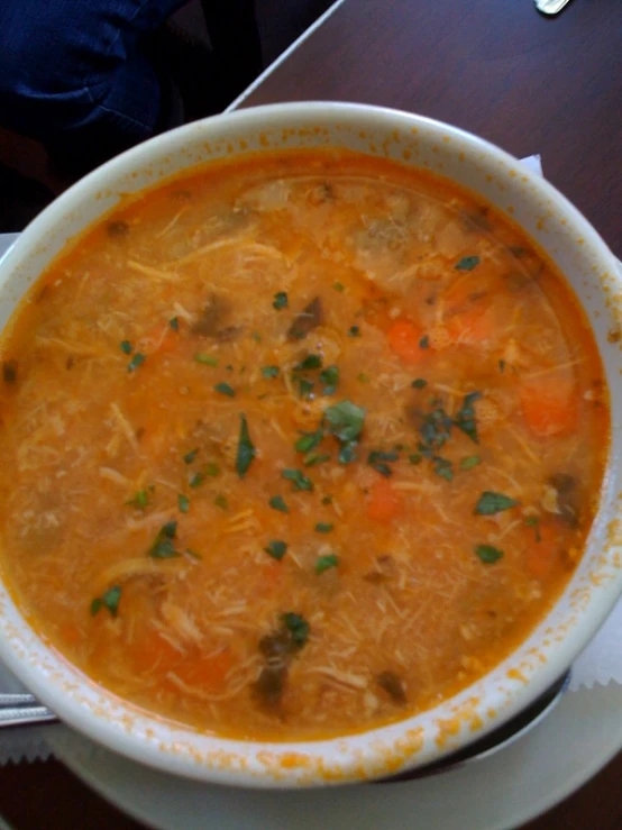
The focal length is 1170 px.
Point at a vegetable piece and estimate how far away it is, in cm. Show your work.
Pixel: (550, 407)
Edge pixels: (520, 392), (577, 420)
Span in the image = √((577 − 520)² + (420 − 392)²) = 64 px
Physical span ≈ 1.7 cm
Depth = focal length × physical span / span in the image = 1170 × 1.7 / 64 = 31.1 cm
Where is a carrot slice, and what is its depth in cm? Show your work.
Pixel: (543, 549)
Edge pixels: (538, 578), (549, 521)
Span in the image = √((549 − 538)² + (578 − 521)²) = 58 px
Physical span ≈ 1.5 cm
Depth = focal length × physical span / span in the image = 1170 × 1.5 / 58 = 30.3 cm
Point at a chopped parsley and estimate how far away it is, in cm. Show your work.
Pixel: (244, 449)
Edge pixels: (243, 477), (245, 416)
Span in the image = √((245 − 243)² + (477 − 416)²) = 61 px
Physical span ≈ 1.7 cm
Depth = focal length × physical span / span in the image = 1170 × 1.7 / 61 = 32.6 cm
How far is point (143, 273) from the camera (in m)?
0.337
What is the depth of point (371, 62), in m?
0.400
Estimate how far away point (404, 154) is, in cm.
33.3
